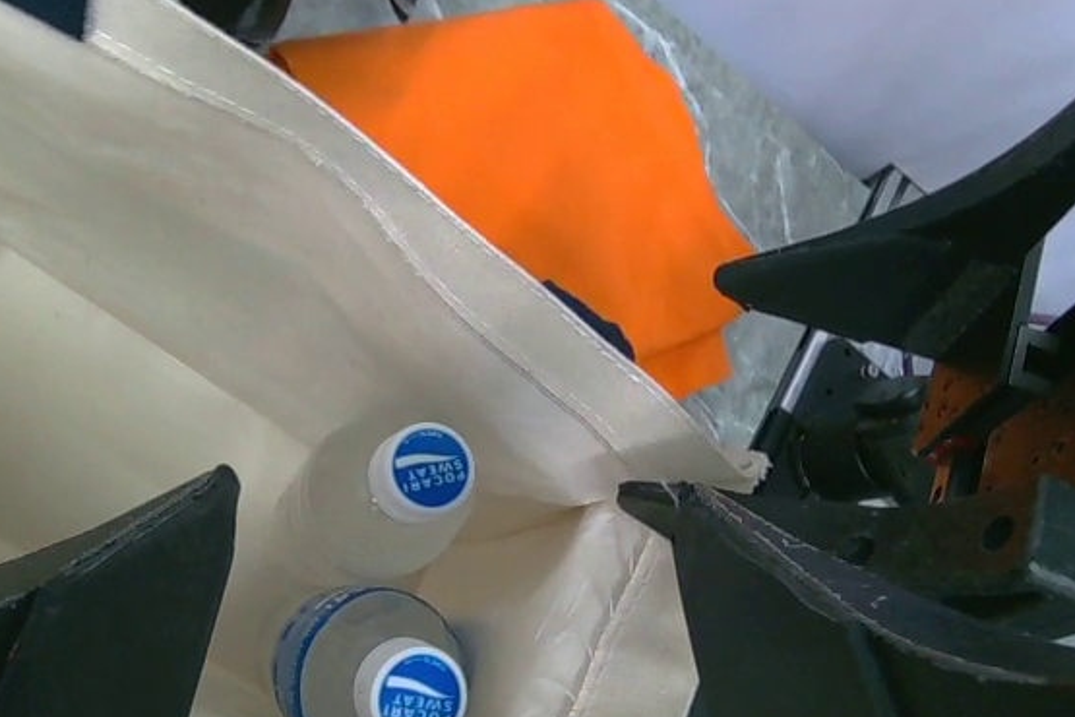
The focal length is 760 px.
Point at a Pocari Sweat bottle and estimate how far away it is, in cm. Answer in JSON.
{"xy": [367, 679], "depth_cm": 22.2}
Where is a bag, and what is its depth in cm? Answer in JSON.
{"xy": [148, 272], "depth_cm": 34.4}
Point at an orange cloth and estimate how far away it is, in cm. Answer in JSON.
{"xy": [535, 117], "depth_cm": 49.5}
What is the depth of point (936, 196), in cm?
22.2
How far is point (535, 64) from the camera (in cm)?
50.8
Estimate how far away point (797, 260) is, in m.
0.246
